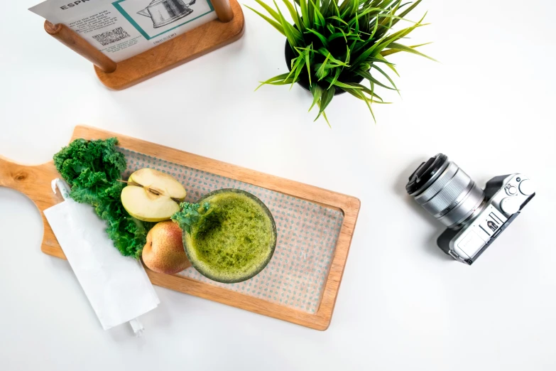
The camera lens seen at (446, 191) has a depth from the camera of 53 centimeters.
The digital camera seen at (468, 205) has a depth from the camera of 54 centimeters.
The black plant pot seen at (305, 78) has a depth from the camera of 49 centimeters.
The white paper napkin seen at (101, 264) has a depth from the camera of 54 centimeters.
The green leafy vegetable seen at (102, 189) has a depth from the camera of 52 centimeters.
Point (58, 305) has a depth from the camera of 59 centimeters.
